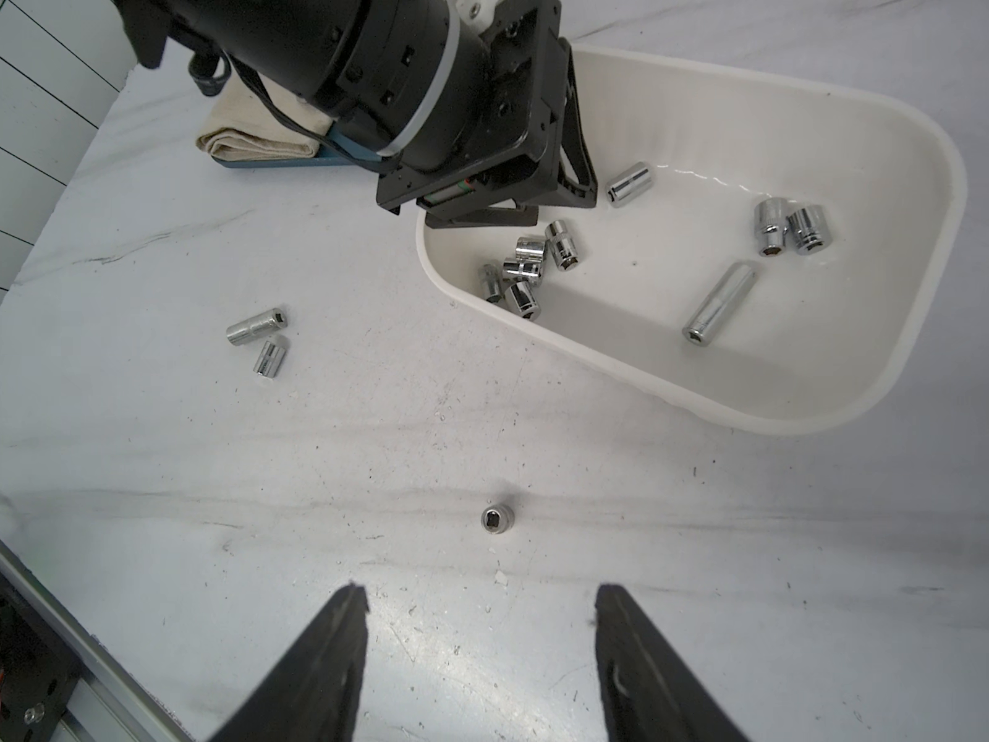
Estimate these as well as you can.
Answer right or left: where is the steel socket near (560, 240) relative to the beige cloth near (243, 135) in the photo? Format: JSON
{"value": "right"}

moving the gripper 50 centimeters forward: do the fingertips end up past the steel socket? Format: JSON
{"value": true}

